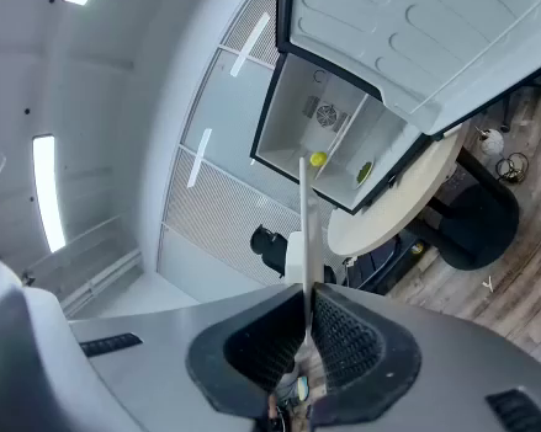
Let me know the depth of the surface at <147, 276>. ~3059 millimeters
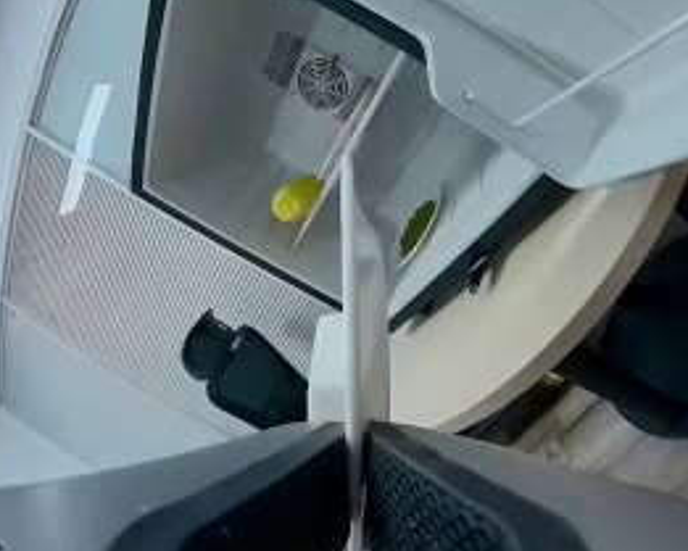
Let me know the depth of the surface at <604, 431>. ~941 millimeters
